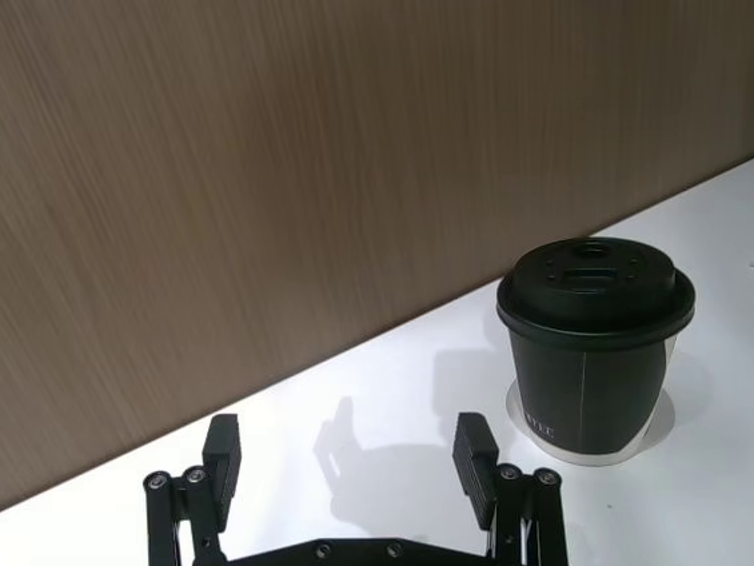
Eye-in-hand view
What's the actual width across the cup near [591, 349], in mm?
Roughly 86 mm

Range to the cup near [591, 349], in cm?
Roughly 23.1 cm

